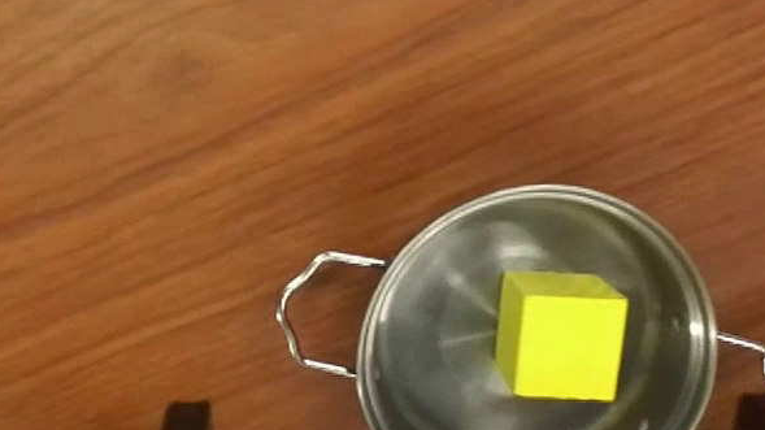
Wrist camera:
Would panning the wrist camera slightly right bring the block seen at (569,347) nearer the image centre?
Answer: yes
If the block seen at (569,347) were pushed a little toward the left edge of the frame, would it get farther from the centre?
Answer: no
